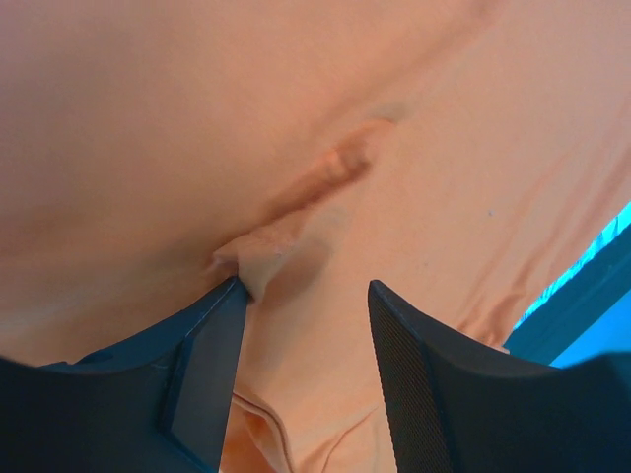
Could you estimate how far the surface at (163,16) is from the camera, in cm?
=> About 10.4 cm
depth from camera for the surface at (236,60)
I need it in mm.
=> About 118 mm
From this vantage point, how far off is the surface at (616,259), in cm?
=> About 34.1 cm
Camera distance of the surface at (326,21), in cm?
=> About 12.5 cm
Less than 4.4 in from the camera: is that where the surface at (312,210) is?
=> No
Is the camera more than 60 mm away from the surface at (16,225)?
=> Yes
